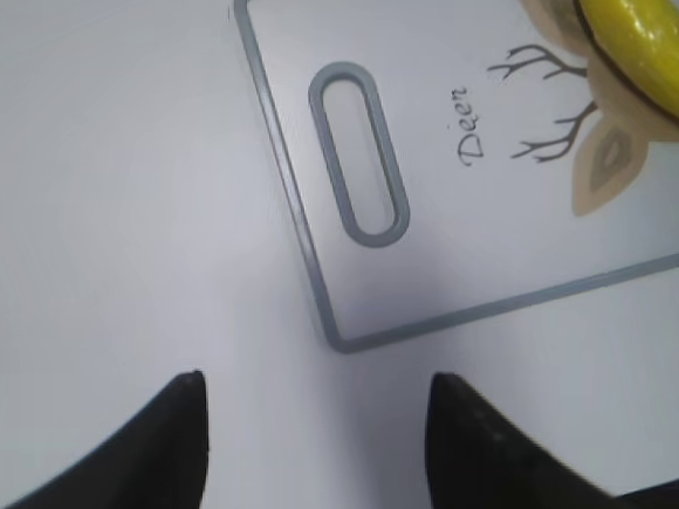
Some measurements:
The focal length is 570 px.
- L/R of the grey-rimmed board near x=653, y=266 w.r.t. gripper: Right
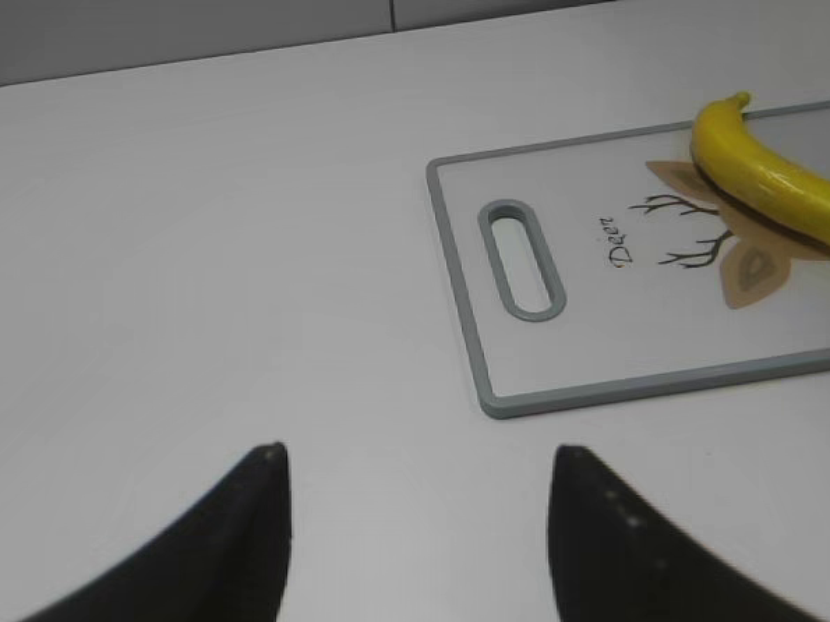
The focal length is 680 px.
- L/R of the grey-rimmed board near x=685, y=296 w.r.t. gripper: Right
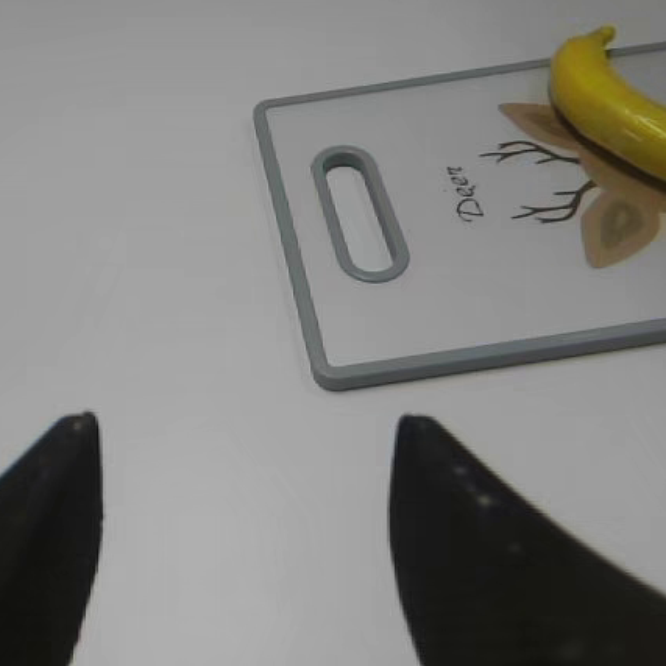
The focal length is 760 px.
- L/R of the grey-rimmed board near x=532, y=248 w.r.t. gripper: Right
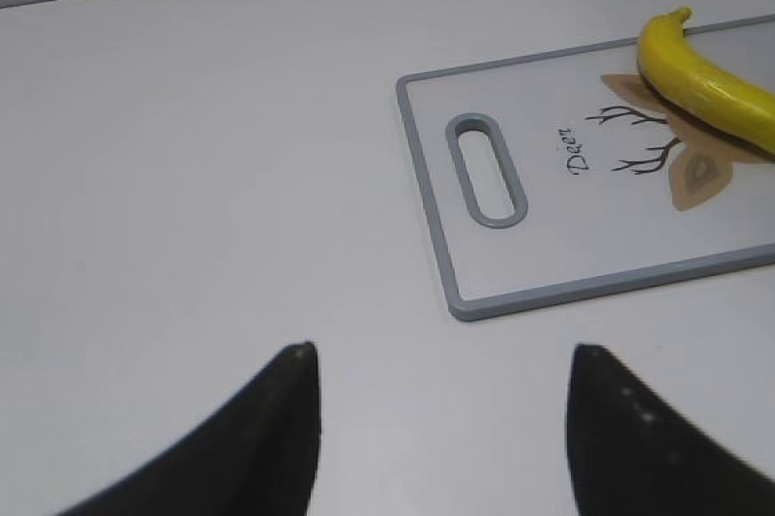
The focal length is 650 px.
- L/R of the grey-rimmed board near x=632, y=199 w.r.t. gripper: Right
